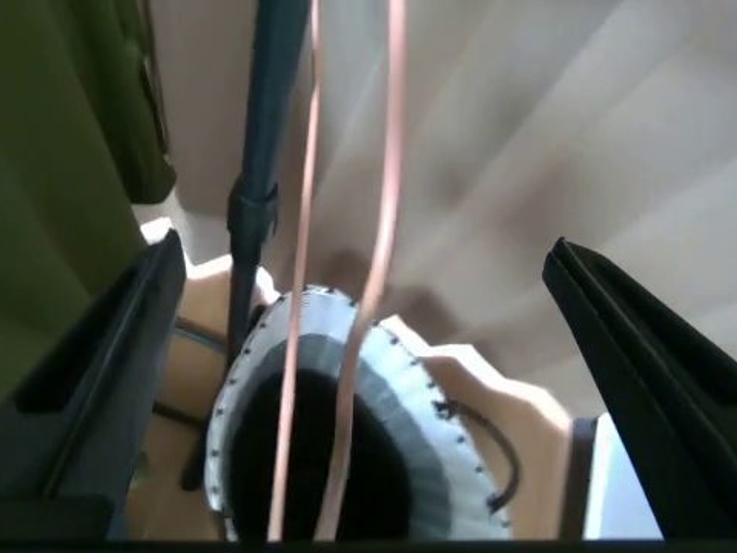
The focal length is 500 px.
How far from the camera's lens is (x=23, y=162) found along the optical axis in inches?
11.25

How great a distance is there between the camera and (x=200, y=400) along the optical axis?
98.1cm

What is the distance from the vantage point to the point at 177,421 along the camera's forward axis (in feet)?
3.139

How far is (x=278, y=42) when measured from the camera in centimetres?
19.9

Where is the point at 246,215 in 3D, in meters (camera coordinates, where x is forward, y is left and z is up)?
(0.303, 0.075, 0.037)

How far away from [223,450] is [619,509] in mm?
854

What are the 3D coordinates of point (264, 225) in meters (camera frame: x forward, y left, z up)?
(0.317, 0.067, 0.033)

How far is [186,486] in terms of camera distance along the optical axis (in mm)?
930

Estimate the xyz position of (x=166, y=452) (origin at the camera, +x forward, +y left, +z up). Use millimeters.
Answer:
(937, 390, -341)

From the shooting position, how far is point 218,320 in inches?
40.83

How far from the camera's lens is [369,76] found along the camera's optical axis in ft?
1.830

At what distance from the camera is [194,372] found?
0.991m

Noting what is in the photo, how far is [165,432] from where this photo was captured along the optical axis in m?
0.947
